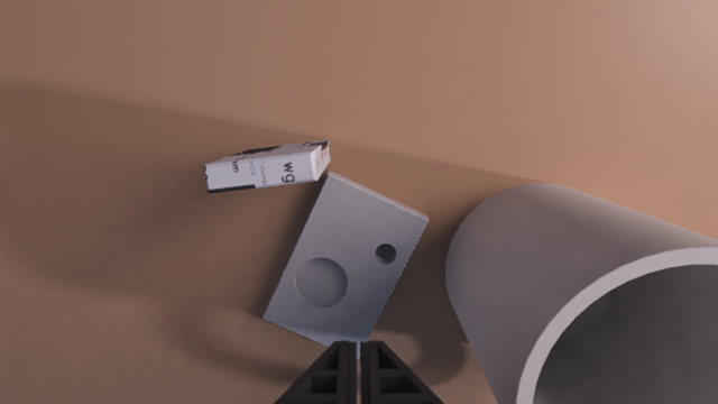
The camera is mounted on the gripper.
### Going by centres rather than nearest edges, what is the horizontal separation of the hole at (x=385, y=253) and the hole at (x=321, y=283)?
0.030 meters

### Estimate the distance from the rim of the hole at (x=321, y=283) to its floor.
0.003 meters

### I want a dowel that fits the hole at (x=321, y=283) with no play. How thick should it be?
0.023 meters

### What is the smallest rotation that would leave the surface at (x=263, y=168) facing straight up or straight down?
0°

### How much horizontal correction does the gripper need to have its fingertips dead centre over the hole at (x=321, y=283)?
0.017 meters

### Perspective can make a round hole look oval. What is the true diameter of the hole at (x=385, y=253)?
0.009 meters

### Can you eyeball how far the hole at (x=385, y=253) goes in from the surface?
0.007 meters

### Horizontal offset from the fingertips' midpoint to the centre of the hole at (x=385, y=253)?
0.014 meters

